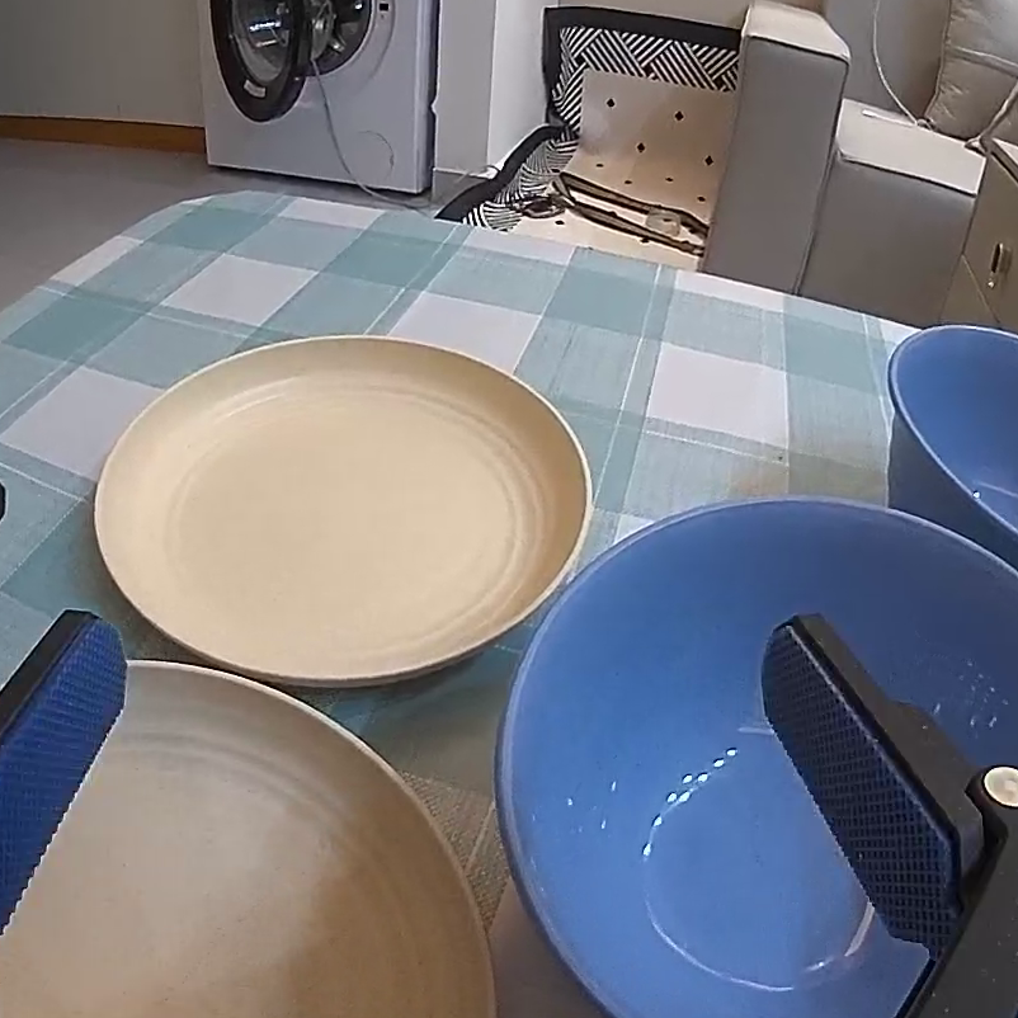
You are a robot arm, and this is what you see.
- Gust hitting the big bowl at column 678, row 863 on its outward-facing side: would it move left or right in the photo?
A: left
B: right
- A
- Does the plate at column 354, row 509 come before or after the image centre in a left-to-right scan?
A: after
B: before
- B
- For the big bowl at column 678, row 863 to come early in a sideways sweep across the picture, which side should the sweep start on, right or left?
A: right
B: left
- A
